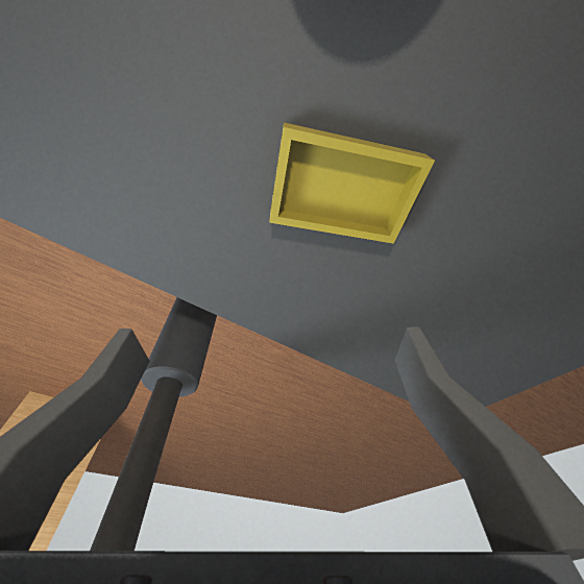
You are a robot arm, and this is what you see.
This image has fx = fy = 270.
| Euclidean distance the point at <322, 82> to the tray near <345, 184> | 80mm |
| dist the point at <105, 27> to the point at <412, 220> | 293mm |
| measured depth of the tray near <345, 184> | 256mm |
